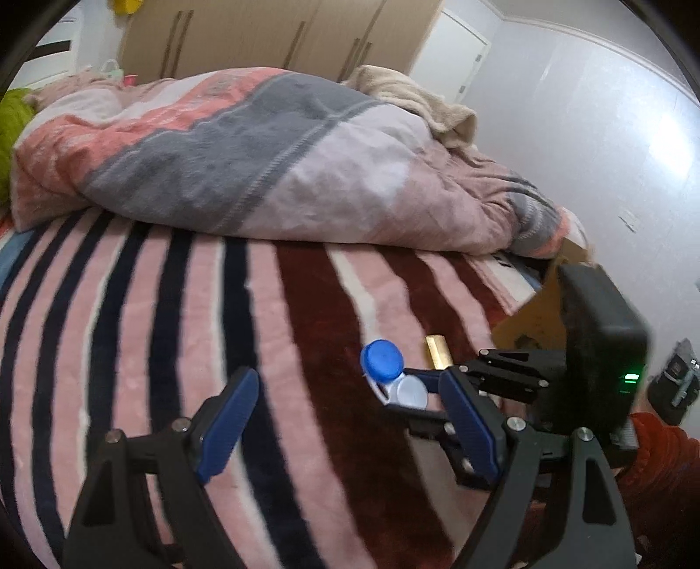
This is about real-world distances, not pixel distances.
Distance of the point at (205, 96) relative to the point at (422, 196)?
44.1 centimetres
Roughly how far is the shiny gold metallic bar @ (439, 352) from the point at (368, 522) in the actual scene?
18.4 centimetres
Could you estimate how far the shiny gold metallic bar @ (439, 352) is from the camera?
27.2 centimetres
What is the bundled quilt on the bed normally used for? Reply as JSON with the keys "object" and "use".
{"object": "quilt", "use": "keeping a person warm in bed"}
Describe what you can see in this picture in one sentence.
A black gripper holds a small item with a blue round top over a striped bed cover, with a bunched-up quilt and wooden cabinets behind it and another gripper's jaws in the foreground.
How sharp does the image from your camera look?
Somewhat soft and slightly blurry
